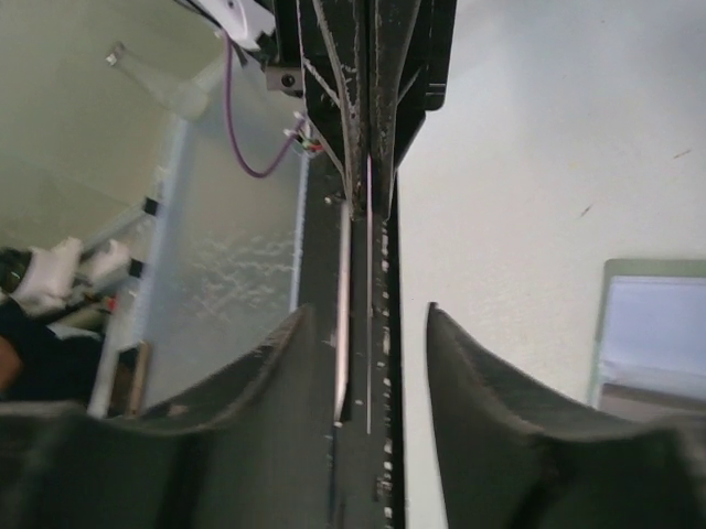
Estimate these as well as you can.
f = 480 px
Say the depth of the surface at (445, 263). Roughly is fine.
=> around 41 centimeters
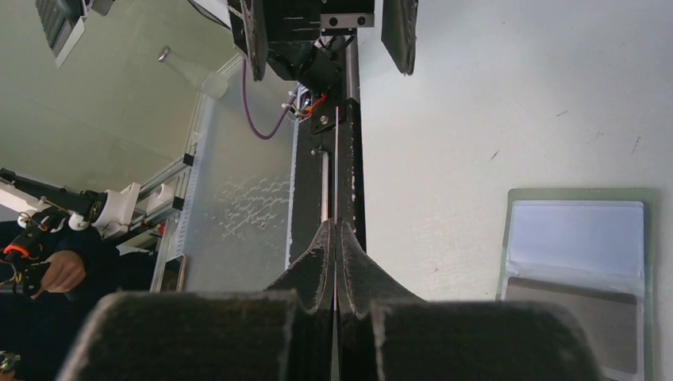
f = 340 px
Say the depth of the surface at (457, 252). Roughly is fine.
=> around 35 centimeters
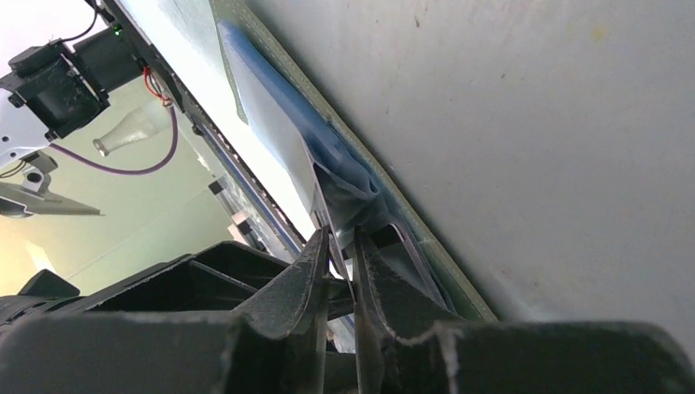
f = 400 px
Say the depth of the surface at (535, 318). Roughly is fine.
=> around 10 centimeters
